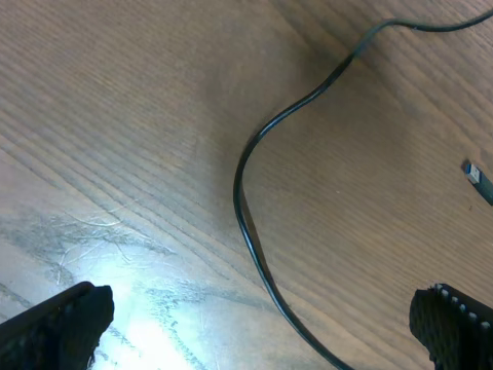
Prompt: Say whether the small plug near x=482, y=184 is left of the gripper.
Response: nope

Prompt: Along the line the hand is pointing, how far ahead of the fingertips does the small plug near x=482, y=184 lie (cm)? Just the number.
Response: 17.9

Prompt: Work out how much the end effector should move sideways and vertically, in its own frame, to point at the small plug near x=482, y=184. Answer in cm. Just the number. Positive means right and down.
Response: [18.3, 4.9]

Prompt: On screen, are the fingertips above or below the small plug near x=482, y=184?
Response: below

